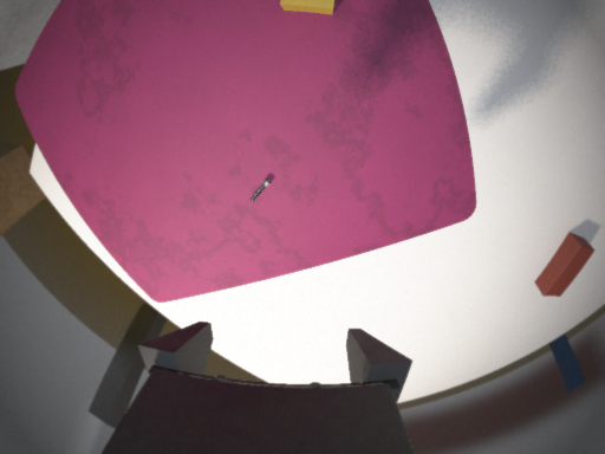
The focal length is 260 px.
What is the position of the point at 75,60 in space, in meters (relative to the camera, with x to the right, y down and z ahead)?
(-0.224, -0.163, 0.140)

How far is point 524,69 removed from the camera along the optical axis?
0.401ft

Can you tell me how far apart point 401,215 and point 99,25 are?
12.99 inches

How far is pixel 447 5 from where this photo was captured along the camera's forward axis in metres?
0.11

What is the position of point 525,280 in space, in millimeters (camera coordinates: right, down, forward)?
(303, 73, 249)

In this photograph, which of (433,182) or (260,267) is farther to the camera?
(260,267)

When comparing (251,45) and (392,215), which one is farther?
(392,215)

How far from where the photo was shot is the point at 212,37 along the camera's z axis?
14.1cm

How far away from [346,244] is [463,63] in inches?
7.37

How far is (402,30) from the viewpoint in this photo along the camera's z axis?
0.13 m

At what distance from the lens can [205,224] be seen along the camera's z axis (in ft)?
0.78

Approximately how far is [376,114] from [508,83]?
0.12 m

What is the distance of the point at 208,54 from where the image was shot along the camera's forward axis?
150 mm

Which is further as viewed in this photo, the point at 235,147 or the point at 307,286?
the point at 307,286

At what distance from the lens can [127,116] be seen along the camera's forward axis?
178 mm

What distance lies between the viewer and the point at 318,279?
26.8 cm

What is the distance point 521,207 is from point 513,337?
12.57 inches
